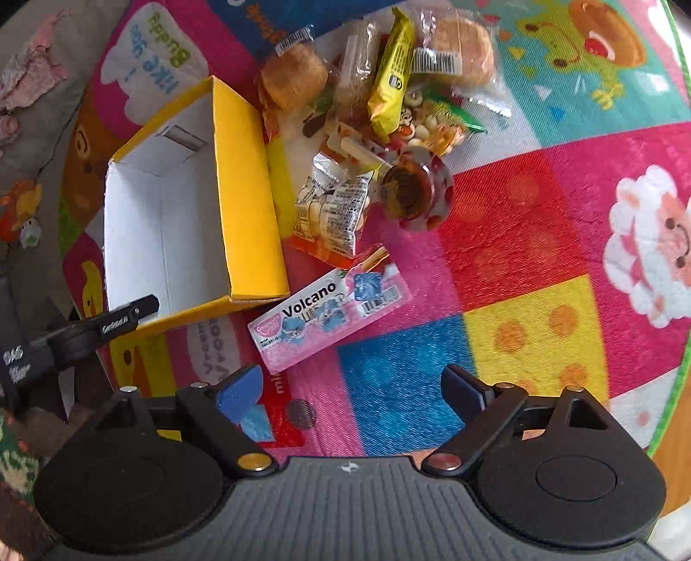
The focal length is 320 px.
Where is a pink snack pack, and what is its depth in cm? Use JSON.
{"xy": [341, 302], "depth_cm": 21.9}
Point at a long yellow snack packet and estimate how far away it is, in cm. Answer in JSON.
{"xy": [385, 102], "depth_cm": 18.8}
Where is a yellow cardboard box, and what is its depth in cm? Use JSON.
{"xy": [190, 228], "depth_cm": 29.1}
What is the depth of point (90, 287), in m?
0.453
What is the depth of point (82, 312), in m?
0.480
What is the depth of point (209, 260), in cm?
28.2
